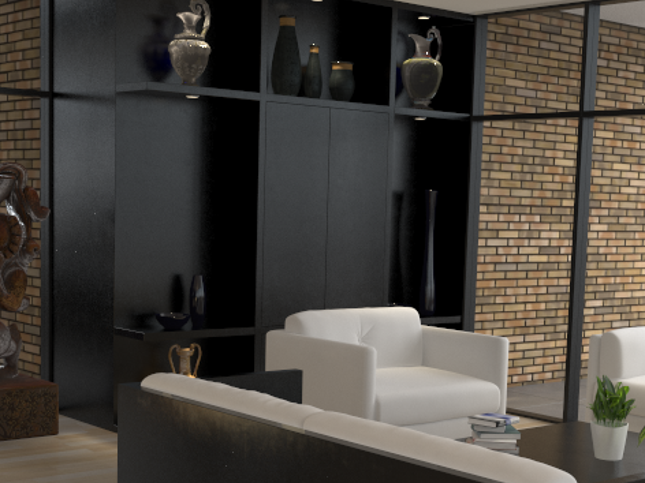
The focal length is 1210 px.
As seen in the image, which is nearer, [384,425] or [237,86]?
[384,425]

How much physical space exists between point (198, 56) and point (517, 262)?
2.60 metres

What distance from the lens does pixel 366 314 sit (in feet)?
21.2

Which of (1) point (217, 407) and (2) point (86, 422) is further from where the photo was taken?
(2) point (86, 422)

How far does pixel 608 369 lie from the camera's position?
6.44 meters

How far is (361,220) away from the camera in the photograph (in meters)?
7.92

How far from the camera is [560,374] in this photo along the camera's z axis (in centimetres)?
791

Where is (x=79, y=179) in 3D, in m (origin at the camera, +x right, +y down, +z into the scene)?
(-1.48, -0.37, 7.52)

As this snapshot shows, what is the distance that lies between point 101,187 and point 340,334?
6.26 feet

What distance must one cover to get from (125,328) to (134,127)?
118 centimetres

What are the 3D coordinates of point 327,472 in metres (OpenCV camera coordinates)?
(0.01, 0.67, 3.44)

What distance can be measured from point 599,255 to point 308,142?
1.99 metres

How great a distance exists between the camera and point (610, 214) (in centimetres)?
761

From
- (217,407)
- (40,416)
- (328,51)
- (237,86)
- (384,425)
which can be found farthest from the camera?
(328,51)

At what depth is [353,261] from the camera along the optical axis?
25.9ft

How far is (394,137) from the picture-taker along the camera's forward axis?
854 centimetres

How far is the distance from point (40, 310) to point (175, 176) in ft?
4.31

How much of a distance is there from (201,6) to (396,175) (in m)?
1.90

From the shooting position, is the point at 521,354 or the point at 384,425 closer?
the point at 384,425

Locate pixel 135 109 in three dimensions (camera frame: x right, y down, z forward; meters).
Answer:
(-1.09, -0.77, 7.26)

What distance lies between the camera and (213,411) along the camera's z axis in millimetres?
3894

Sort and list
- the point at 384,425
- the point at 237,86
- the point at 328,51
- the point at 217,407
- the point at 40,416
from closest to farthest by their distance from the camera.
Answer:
the point at 384,425
the point at 217,407
the point at 40,416
the point at 237,86
the point at 328,51

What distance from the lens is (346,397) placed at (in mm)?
5770
